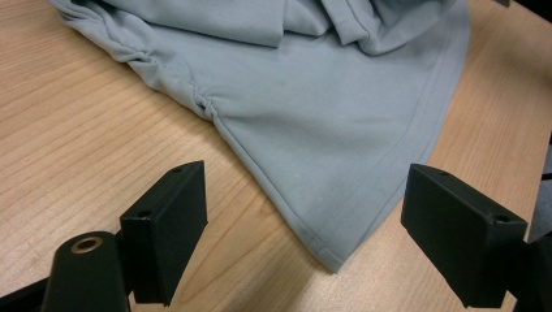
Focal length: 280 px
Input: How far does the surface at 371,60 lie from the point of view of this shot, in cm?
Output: About 21.6 centimetres from the camera.
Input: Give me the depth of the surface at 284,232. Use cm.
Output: The surface at 284,232 sits about 13.2 centimetres away.
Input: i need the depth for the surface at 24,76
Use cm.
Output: Roughly 14.4 centimetres from the viewpoint.
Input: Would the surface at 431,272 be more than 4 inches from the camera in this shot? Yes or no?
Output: yes
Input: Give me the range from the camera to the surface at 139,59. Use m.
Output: 0.157 metres or so.
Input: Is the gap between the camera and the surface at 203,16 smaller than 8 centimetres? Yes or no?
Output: no
